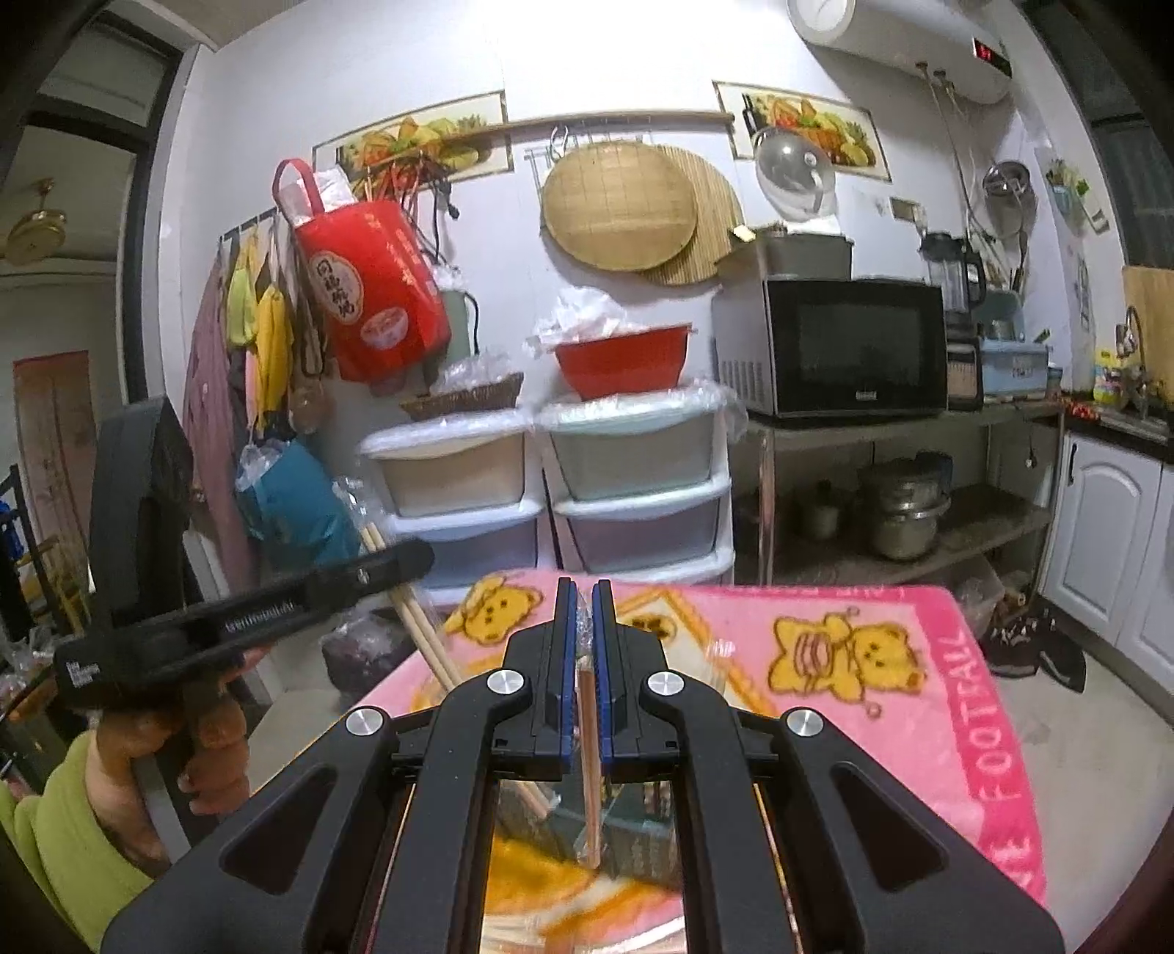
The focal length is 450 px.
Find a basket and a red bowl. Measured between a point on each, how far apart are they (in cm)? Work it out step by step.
Basket: at (499, 395), depth ≈ 83.5 cm
Red bowl: at (637, 362), depth ≈ 78.2 cm
Gap across the image ≈ 26.1 cm
Depth gap = 83.5 − 78.2 = 5.3 cm
Distance = √(gap across the image² + depth gap²) = √(26.1² + 5.3²) = 26.6 cm
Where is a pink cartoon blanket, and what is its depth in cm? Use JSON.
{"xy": [890, 660], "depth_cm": 43.4}
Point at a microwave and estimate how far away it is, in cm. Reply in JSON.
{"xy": [805, 349], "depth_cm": 71.8}
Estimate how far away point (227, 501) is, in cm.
97.3
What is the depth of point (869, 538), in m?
0.938
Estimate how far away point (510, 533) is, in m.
0.869
